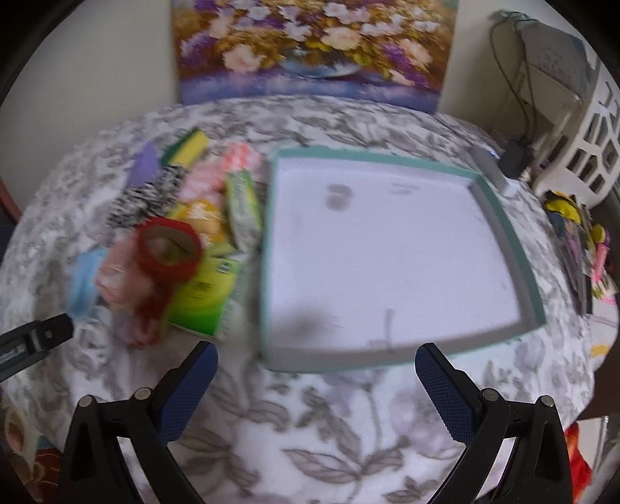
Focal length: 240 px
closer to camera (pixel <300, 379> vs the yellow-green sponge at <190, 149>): pixel <300, 379>
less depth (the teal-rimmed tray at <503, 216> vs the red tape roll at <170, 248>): the red tape roll
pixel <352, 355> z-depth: 17.7 cm
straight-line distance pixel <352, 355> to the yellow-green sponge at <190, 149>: 28.6 cm
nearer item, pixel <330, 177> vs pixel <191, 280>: pixel <191, 280>
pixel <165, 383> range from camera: 6.8 cm
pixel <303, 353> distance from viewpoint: 17.5 cm
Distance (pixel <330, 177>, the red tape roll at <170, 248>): 19.3 cm
